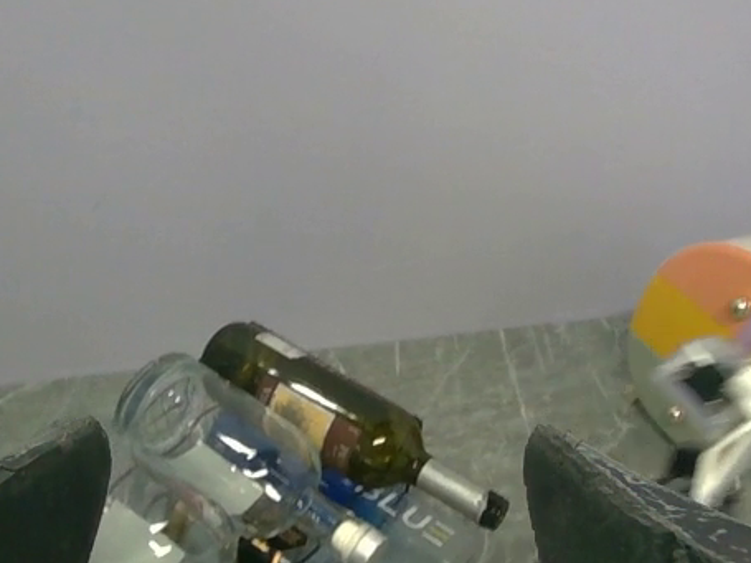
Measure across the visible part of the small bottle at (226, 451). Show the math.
Physical size ~ 23.2 cm
Edge pixels: (127, 384), (375, 551)
Apparent size = sqrt((375 - 127)**2 + (551 - 384)**2) = 299 px
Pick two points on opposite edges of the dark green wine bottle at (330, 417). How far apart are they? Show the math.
Physical size ~ 29.3 cm
Edge pixels: (207, 346), (503, 518)
Apparent size = sqrt((503 - 207)**2 + (518 - 346)**2) = 342 px
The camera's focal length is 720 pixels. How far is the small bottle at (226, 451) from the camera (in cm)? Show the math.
Distance = focal length * physical size / apparent size = 720 * 23.2 / 299 = 55.9 cm
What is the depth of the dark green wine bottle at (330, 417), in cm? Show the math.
Distance = focal length * physical size / apparent size = 720 * 29.3 / 342 = 61.7 cm
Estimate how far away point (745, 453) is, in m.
0.289
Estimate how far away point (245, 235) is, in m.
0.778
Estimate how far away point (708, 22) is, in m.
0.768
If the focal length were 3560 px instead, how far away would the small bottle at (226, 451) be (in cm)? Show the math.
Distance = focal length * physical size / apparent size = 3560 * 23.2 / 299 = 276.2 cm
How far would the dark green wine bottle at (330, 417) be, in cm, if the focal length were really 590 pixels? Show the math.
Distance = focal length * physical size / apparent size = 590 * 29.3 / 342 = 50.5 cm
